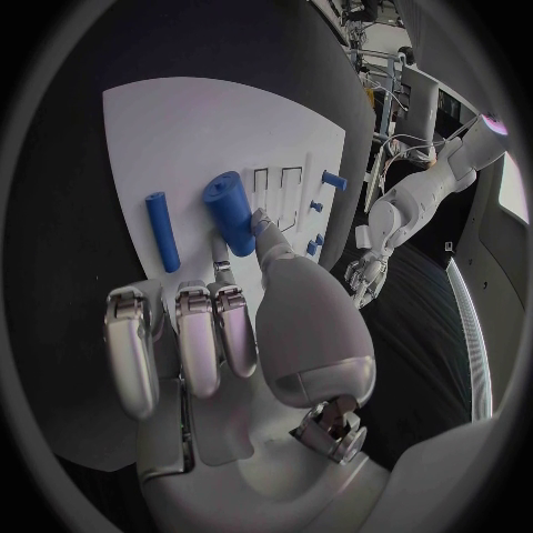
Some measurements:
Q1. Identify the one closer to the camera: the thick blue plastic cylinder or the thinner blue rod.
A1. the thinner blue rod

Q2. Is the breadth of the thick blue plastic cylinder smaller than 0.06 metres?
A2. yep

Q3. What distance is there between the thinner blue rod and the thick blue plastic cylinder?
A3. 0.053 metres

